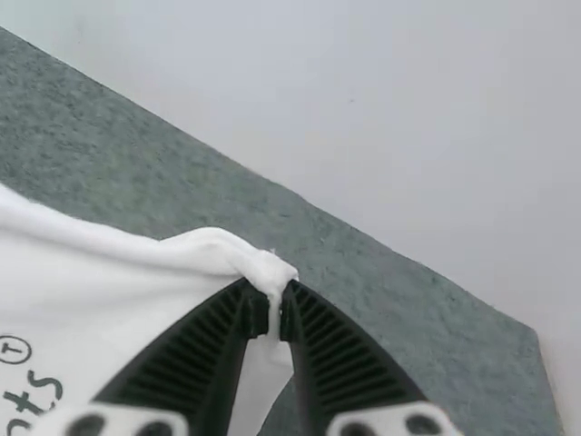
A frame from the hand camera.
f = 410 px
Q1. how far away is the spot at 272,245 from the spot at 419,266
(Unit: mm) Number only.
A1. 212

Q2. Camera distance of the spot at 419,266? (Unit: mm) Number only.
A2. 512

Q3. Tell me how far into the scene the spot at 272,245 sits, measured from the camera. (Unit: mm) Number only.
A3. 399

Q4. The spot at 472,31 is how far from the spot at 323,224? (Unit: mm) Number only.
A4. 233

Q5. Using depth, how far is the spot at 545,173 from the spot at 70,105? (Unit: mm) Number only.
A5. 451

